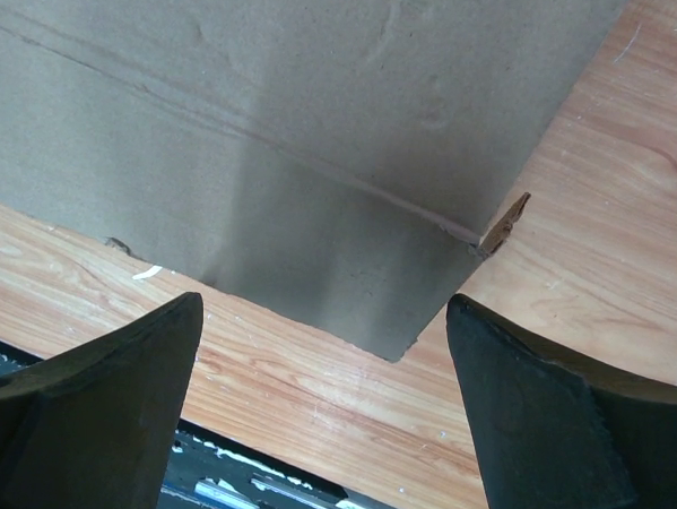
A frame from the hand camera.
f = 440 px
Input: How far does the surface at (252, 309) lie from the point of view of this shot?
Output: Roughly 230 mm.
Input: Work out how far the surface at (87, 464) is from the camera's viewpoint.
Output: Around 79 mm.
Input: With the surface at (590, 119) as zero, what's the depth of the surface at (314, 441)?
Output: Just about 113 mm.
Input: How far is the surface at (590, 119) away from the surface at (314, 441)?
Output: The distance is about 225 mm.
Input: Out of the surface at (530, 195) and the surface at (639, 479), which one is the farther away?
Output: The surface at (530, 195), I'd say.
